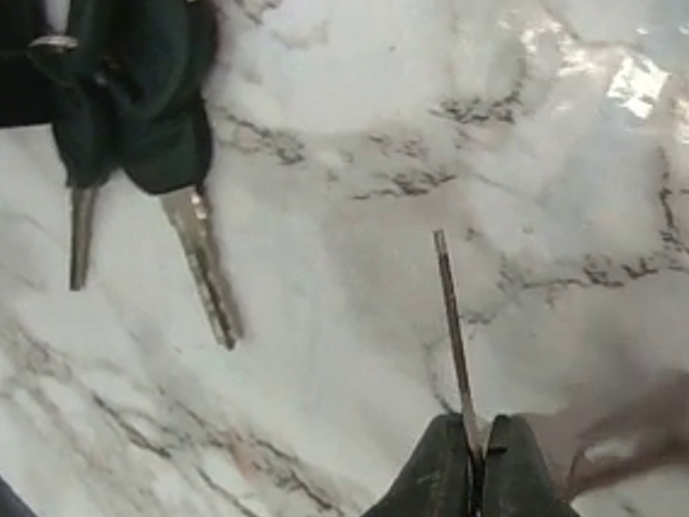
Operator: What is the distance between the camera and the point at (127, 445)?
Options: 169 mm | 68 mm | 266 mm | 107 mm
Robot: 266 mm
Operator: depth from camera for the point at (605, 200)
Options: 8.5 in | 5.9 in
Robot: 5.9 in
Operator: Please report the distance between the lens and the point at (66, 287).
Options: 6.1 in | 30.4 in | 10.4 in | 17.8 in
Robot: 10.4 in
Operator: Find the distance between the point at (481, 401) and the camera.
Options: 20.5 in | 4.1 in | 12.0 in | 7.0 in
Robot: 7.0 in
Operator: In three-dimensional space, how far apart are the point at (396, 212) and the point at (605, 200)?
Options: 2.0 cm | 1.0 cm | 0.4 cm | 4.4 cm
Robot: 4.4 cm
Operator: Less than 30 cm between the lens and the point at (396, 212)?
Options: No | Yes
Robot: Yes
